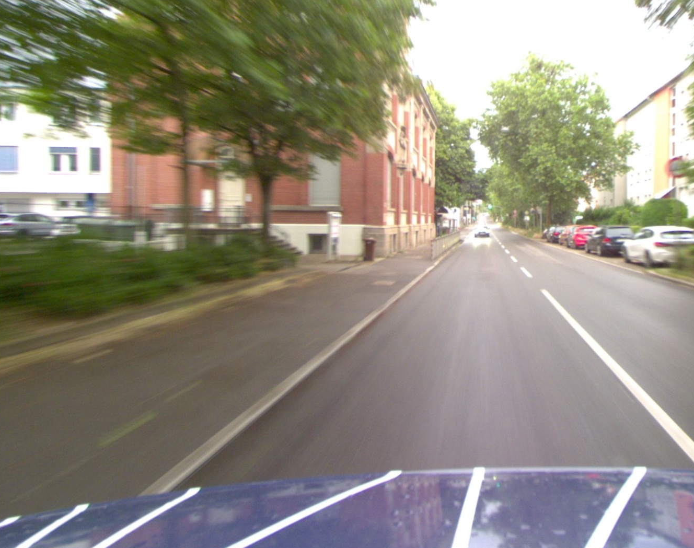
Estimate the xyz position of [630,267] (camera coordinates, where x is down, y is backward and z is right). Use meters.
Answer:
(-0.12, -14.96, 9.98)

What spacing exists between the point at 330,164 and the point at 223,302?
8285 mm

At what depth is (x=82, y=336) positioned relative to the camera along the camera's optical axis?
24.9 ft

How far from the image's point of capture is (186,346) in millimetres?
7548

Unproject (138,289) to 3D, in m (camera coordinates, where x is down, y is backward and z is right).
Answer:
(0.22, -9.52, -3.34)

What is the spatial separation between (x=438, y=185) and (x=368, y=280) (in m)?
30.1

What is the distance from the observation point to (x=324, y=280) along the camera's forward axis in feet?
47.4

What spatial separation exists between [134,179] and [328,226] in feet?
28.9

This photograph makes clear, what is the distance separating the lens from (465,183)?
42687 mm

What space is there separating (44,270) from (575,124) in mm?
39683

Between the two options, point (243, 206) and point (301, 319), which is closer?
point (301, 319)

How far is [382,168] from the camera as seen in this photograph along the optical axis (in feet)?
68.0

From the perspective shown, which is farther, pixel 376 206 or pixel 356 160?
pixel 376 206

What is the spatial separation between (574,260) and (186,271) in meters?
14.6

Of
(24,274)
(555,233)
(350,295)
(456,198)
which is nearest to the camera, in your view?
(24,274)

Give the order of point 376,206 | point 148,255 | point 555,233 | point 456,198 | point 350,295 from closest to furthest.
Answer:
point 148,255, point 350,295, point 376,206, point 555,233, point 456,198

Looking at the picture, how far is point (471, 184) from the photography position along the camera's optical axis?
42346 mm

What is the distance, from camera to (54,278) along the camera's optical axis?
8.44m

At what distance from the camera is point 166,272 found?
10.1 m

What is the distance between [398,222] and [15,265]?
17.9 m

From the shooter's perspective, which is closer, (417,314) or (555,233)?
(417,314)

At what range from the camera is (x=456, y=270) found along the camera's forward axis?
55.8 ft

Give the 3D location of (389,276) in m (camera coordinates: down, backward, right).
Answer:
(0.07, -15.57, 1.49)
